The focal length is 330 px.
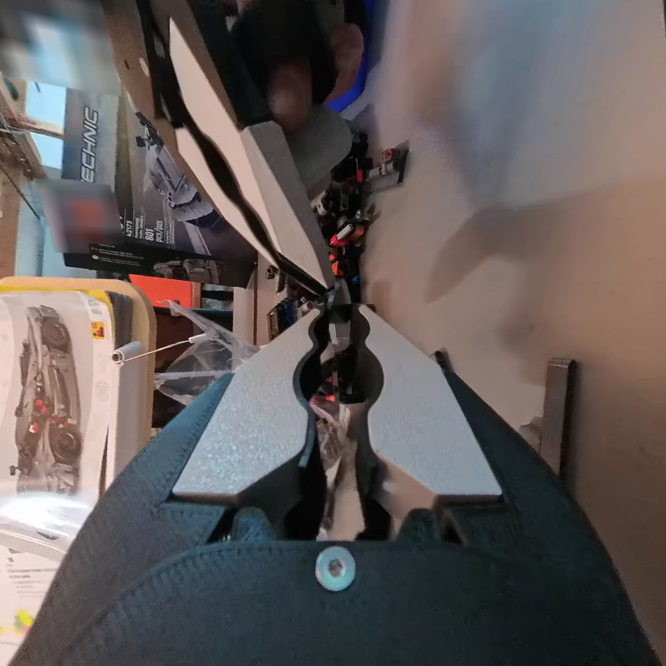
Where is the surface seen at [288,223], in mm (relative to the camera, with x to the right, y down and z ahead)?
(-17, -42, 129)

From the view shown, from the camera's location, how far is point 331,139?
0.144 m

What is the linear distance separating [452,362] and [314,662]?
166 millimetres

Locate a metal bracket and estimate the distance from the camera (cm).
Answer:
(555,408), 13.2 cm

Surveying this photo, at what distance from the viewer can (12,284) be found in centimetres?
37.1

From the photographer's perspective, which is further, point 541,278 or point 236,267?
point 236,267

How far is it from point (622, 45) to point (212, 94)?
156 millimetres

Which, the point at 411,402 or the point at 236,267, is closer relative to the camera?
the point at 411,402

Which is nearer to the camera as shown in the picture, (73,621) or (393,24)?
(73,621)

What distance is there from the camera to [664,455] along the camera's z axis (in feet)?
0.350

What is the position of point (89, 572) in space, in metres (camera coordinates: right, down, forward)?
(-0.039, 0.039, 0.052)

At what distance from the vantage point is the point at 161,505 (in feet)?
0.200

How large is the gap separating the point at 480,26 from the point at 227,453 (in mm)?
251

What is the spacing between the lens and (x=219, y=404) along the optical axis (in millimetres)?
84

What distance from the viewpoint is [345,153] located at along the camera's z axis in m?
0.147

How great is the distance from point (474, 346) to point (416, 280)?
0.210 feet

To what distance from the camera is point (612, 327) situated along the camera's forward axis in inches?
4.80

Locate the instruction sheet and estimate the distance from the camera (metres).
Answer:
(35, 395), 0.342 metres

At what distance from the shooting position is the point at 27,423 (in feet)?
1.114
